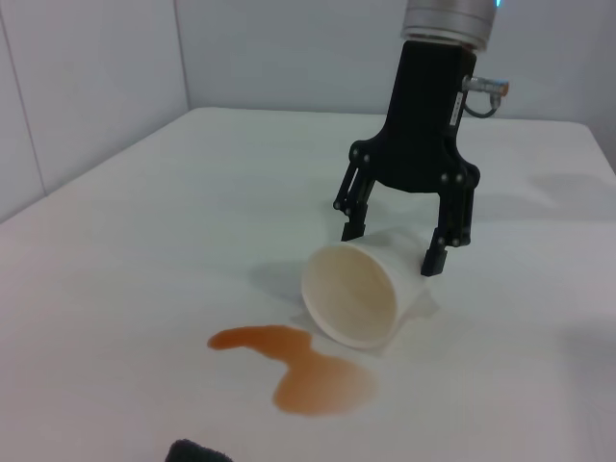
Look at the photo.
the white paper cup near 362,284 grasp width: 9 cm.
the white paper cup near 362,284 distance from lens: 40 cm.
